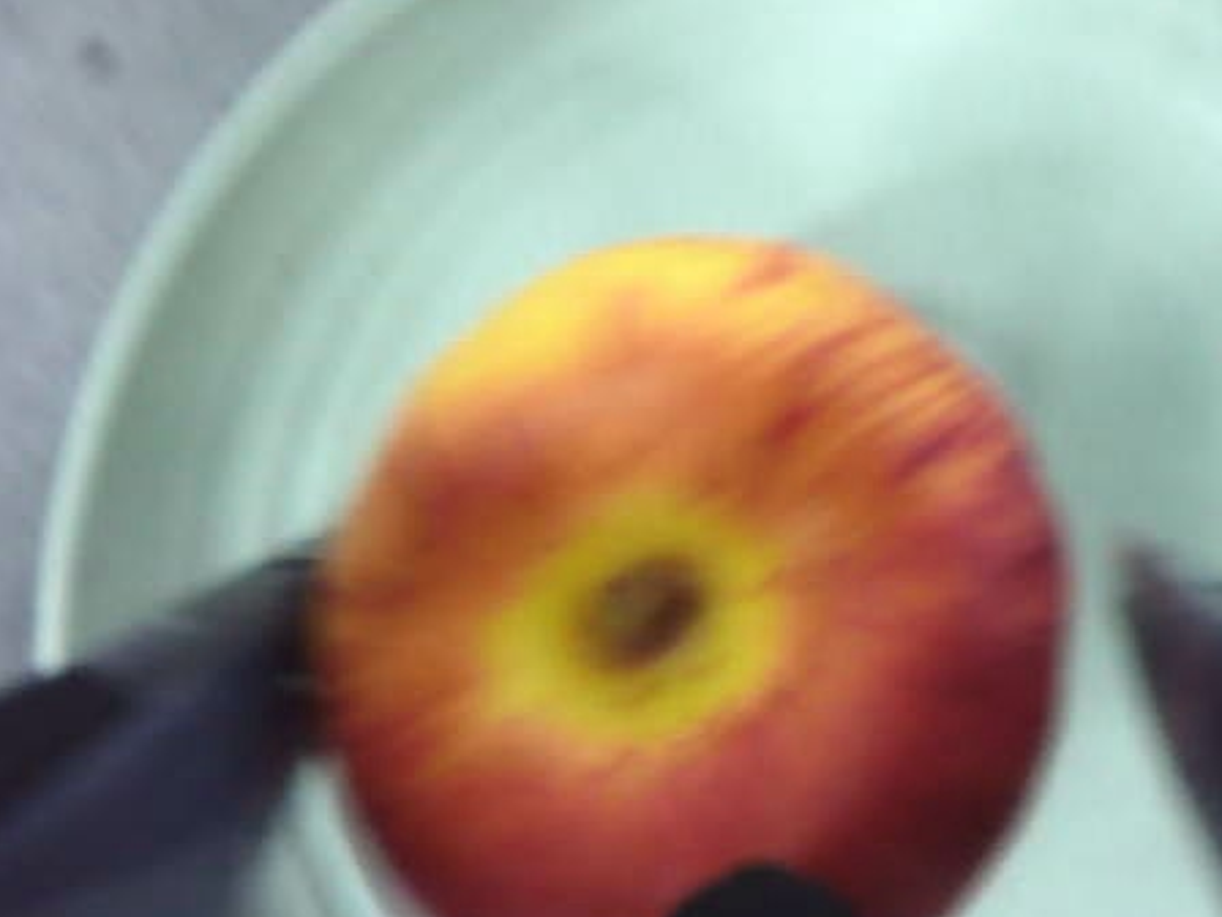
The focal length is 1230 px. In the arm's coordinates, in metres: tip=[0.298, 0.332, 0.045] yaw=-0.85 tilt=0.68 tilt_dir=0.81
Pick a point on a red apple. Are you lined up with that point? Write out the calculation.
Red apple: at (691, 593)
Spot straight below the gripper: (740, 553)
Offset right in the image ≈ -0.002 m
Offset up in the image ≈ -0.006 m
Image right, in the arm's axes = (cos(yaw), sin(yaw)) = (cos(-0.85), sin(-0.85)) = (0.660, -0.751)
Image up, in the arm's axes = (-sin(yaw), cos(yaw)) = (0.751, 0.660)
Move = offset right × image right + offset up × image up = -0.002 × (0.660, -0.751) + (-0.006) × (0.751, 0.660) = (-0.006, -0.002) m
Goal = tip + move = (0.298, 0.332) + (-0.006, -0.002) = (0.292, 0.330) m
Length of the move = √((-0.006)² + (-0.002)²) = 0.006 m
Lined up (within 0.02 m)? 0.006 < 0.02, so yes
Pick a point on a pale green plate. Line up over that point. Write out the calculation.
Pale green plate: at (1157, 154)
Spot straight below the gripper: (740, 553)
Offset right in the image ≈ 0.055 m
Offset up in the image ≈ 0.057 m
Image right, in the arm's axes = (cos(yaw), sin(yaw)) = (cos(-0.85), sin(-0.85)) = (0.660, -0.751)
Image up, in the arm's axes = (-sin(yaw), cos(yaw)) = (0.751, 0.660)
Move = offset right × image right + offset up × image up = 0.055 × (0.660, -0.751) + 0.057 × (0.751, 0.660) = (0.079, -0.004) m
Goal = tip + move = (0.298, 0.332) + (0.079, -0.004) = (0.377, 0.328) m
Length of the move = √(0.079² + (-0.004)²) = 0.079 m
Lined up to begin with (within 0.02 m)? 0.079 ≥ 0.02, so no
